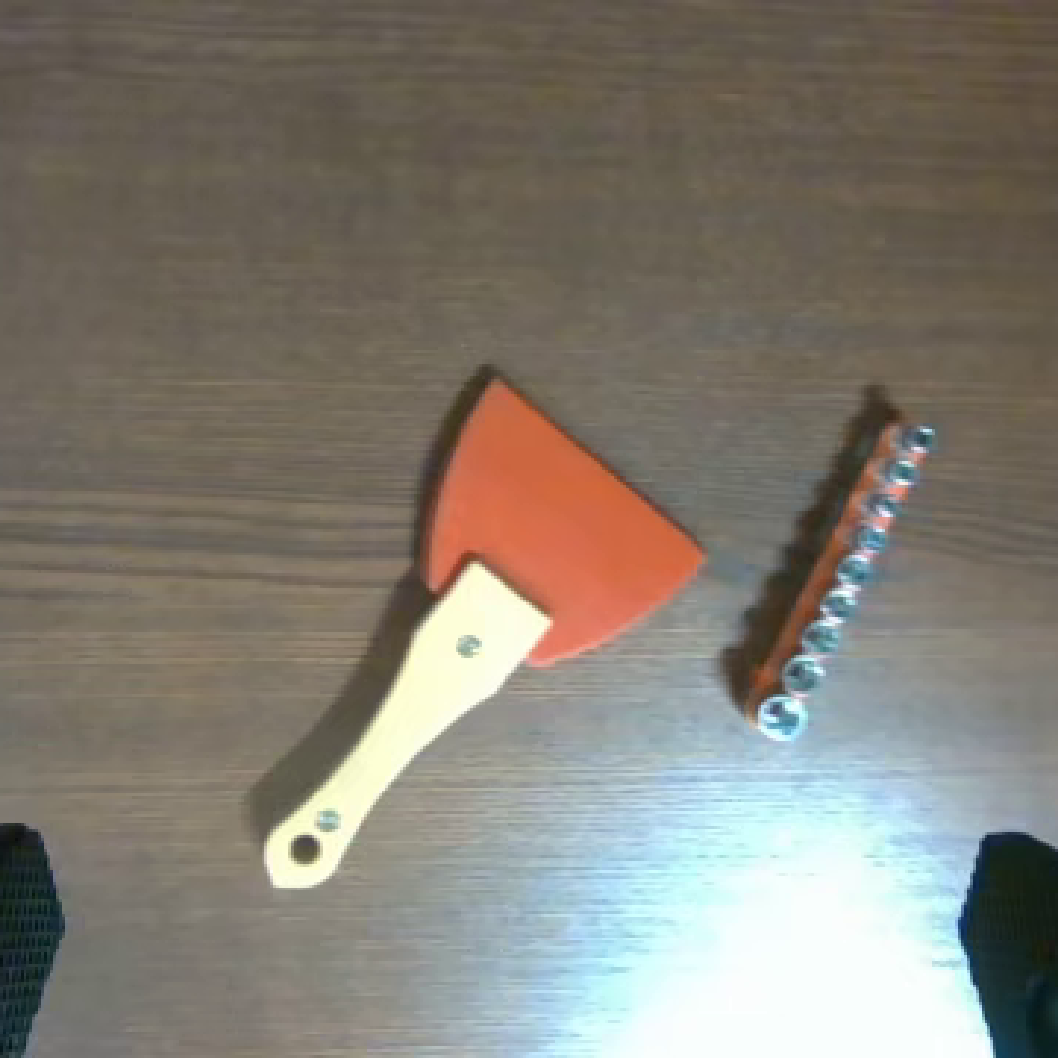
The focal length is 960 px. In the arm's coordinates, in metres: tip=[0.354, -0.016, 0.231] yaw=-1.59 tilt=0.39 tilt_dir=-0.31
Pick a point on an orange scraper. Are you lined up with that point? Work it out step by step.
Orange scraper: pixel (556, 556)
Spot straight below the gripper: (423, 588)
Error right in the picture ≈ 0.045 m
Error up in the picture ≈ 0.011 m
Picture right, in the arm's axes = (cos(yaw), sin(yaw)) = (cos(-1.59), sin(-1.59)) = (-0.019, -1.000)
Picture up, in the arm's axes = (-sin(yaw), cos(yaw)) = (1.000, -0.019)
Move = error right × picture right + error up × picture up = 0.045 × (-0.019, -1.000) + 0.011 × (1.000, -0.019) = (0.010, -0.045) m
Target = tip + move = (0.354, -0.016) + (0.010, -0.045) = (0.364, -0.061) m
Distance to move = √(0.010² + (-0.045)²) = 0.046 m
Lined up (within 0.02 m)? 0.046 ≥ 0.02, so no
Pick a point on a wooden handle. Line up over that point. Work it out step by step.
Wooden handle: pixel (480, 633)
Spot straight below the gripper: (423, 588)
Error right in the picture ≈ 0.018 m
Error up in the picture ≈ -0.014 m
Picture right, in the arm's axes = (cos(yaw), sin(yaw)) = (cos(-1.59), sin(-1.59)) = (-0.019, -1.000)
Picture up, in the arm's axes = (-sin(yaw), cos(yaw)) = (1.000, -0.019)
Move = error right × picture right + error up × picture up = 0.018 × (-0.019, -1.000) + (-0.014) × (1.000, -0.019) = (-0.014, -0.018) m
Target = tip + move = (0.354, -0.016) + (-0.014, -0.018) = (0.340, -0.034) m
Distance to move = √((-0.014)² + (-0.018)²) = 0.023 m
Already lined up (within 0.02 m)? 0.023 ≥ 0.02, so no
